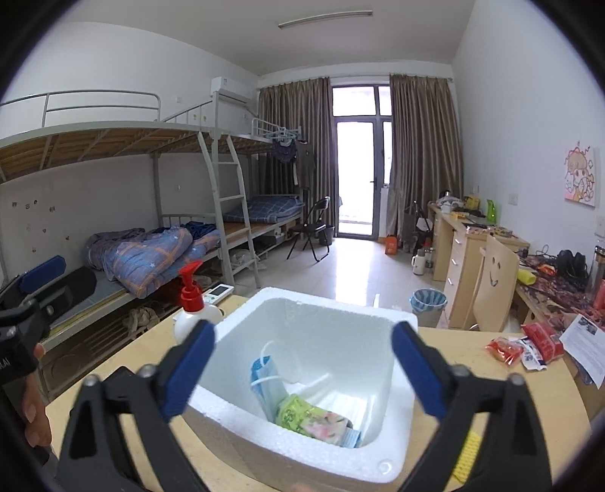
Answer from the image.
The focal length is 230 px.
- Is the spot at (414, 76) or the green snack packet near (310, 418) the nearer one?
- the green snack packet near (310, 418)
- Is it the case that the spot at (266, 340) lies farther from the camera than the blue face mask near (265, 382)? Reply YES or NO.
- YES
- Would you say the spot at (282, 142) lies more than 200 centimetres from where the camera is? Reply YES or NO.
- YES
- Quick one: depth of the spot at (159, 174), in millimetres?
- 2175 millimetres
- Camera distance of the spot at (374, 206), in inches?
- 137.7 inches
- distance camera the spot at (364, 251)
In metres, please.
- 3.192 metres
